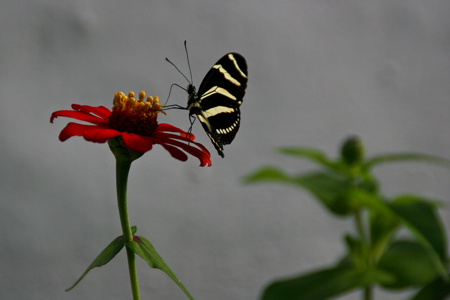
Q: 5cm wide hole, the flower disc florets pass or not
A: Yes.
Q: Next: overall length of the red flower at pixel <132, 127>. (Unit: centimeters) A rough figure will do.
A: 6cm or so.
